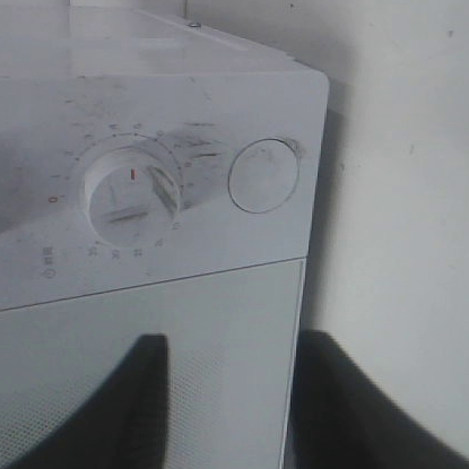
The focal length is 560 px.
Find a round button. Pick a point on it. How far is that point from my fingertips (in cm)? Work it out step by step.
Where the fingertips would meet: pixel (230, 373), depth ≈ 12.0 cm
Round button: pixel (263, 174), depth ≈ 25.2 cm
Forward = object depth − fingertip depth = 25.2 − 12.0 = 13.2 cm
Right of the fingertips ≈ 1.5 cm
Down from the fingertips ≈ -5.5 cm
Distance = √(forward² + right² + down²) = √(13.2² + 1.5² + (-5.5)²) = 14.4 cm
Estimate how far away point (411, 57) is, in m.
0.222
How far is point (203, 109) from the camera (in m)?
0.229
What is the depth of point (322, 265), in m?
0.301
